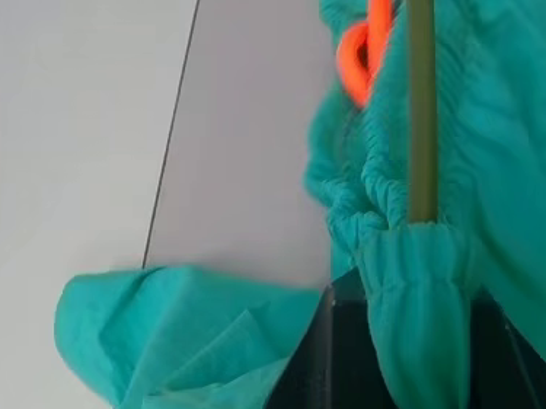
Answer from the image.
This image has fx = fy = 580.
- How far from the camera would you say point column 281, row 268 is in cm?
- Looks like 28.1 cm.
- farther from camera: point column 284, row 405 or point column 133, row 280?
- I'd go with point column 133, row 280.
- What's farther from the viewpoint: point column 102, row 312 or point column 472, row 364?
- That would be point column 102, row 312.
